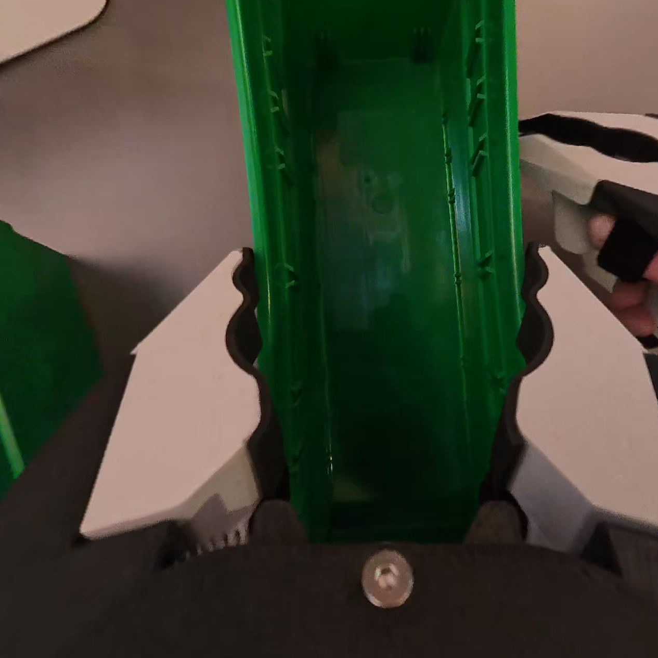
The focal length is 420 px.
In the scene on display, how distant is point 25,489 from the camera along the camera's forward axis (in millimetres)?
73

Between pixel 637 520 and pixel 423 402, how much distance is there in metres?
0.158

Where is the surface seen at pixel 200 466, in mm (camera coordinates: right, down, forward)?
(-19, 21, 72)

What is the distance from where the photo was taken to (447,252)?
0.685 feet

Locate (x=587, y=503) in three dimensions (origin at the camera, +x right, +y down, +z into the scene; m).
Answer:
(0.038, 0.025, 0.058)

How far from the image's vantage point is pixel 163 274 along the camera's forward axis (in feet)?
0.861

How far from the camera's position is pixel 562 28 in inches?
10.44

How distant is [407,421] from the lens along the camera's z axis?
21.5 cm

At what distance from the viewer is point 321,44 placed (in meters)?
0.206

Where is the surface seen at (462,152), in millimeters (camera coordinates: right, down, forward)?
(64, -84, 181)

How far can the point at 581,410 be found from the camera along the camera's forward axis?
70mm

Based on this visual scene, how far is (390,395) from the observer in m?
0.216

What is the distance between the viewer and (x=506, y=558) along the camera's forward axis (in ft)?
0.168
